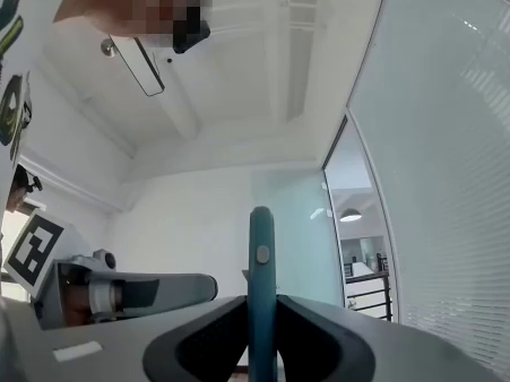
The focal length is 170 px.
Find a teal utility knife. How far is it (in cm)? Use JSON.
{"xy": [260, 267], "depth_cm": 9.7}
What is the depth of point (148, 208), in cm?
207.1
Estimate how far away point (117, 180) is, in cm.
216.4
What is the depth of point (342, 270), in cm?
171.4
